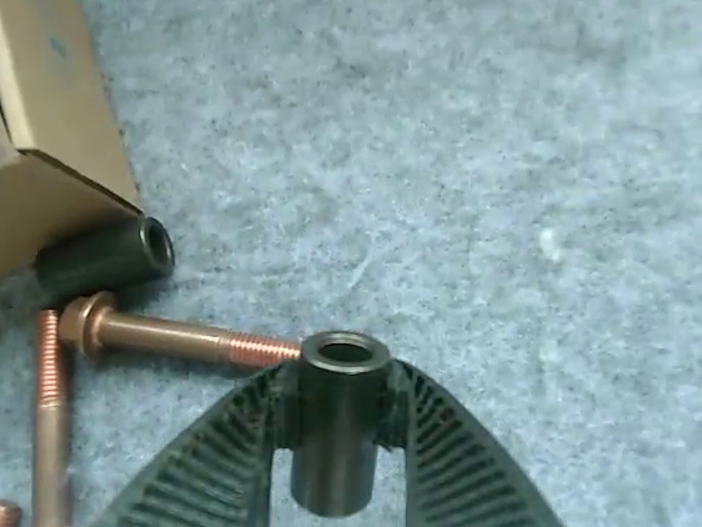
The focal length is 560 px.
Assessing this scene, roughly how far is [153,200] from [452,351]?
104mm

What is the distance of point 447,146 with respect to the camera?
167mm

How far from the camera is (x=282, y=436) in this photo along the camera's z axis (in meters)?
0.106

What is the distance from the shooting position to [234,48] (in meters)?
0.187

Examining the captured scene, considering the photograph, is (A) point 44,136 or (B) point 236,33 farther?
(B) point 236,33

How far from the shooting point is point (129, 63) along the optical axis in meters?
0.193

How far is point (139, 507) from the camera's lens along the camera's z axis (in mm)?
77

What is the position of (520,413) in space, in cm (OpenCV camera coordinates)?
(4.5, 4.0, 14.8)

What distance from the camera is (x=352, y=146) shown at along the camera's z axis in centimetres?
17.3

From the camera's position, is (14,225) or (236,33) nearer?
(14,225)

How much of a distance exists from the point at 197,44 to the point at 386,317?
0.111 meters

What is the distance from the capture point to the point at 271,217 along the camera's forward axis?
0.172 metres

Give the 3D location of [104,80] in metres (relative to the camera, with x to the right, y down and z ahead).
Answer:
(-0.082, -0.061, 0.193)

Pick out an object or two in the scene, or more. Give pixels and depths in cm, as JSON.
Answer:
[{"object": "copper bolt", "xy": [184, 334], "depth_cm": 16.1}, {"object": "black sleeve", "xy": [335, 437], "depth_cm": 10.6}]

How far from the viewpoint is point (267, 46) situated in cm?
18.5

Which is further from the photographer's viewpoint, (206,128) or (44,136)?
(206,128)

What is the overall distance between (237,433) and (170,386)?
81 millimetres

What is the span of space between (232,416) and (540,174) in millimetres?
111
